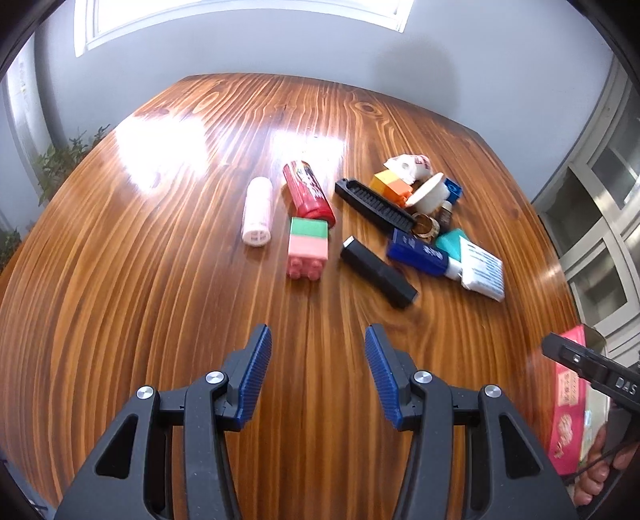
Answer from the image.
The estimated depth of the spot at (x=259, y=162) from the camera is 12 inches.
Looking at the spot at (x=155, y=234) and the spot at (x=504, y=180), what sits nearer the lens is the spot at (x=155, y=234).
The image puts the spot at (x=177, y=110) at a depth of 15 inches.
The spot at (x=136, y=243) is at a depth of 8 inches.
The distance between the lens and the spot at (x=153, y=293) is 7 inches.
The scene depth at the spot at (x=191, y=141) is 12 inches.
